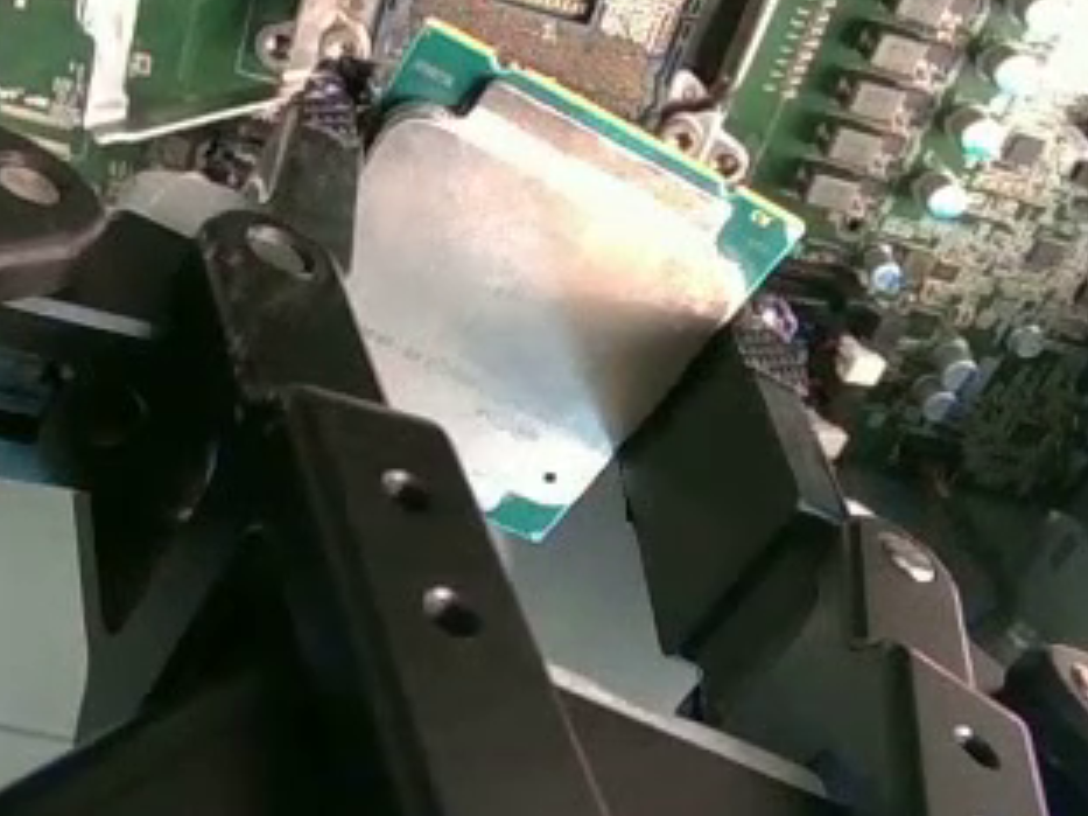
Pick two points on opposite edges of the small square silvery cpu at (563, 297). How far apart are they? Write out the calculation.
Actual span ≈ 4.1 cm
Opposite edges: (378, 137), (666, 387)
Apparent span = √((666 − 378)² + (387 − 137)²) = 381 px
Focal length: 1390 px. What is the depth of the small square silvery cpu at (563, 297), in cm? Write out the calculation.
Depth = focal length × actual span / apparent span = 1390 × 4.1 / 381 = 15.0 cm
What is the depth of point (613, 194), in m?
0.141
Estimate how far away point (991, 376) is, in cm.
31.5
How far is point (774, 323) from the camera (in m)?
0.165
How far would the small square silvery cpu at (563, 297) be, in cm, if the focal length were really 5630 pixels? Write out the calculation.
Depth = focal length × actual span / apparent span = 5630 × 4.1 / 381 = 60.6 cm
